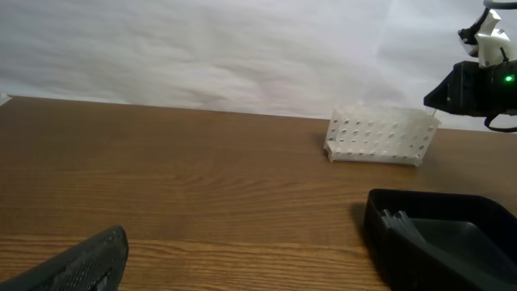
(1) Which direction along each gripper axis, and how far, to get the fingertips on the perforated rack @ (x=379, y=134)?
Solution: Right: 21.2 centimetres / down: 11.1 centimetres / forward: 35.7 centimetres.
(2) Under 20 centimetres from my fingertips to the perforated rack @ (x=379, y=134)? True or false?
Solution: False.
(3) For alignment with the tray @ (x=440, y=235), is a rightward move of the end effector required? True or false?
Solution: True.
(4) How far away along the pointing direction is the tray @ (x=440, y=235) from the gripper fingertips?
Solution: Around 18.7 centimetres.
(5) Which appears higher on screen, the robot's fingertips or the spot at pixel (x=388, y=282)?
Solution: The robot's fingertips.
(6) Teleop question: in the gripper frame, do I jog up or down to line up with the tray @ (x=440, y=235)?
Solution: Down.
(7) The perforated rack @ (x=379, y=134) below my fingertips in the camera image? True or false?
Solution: False.
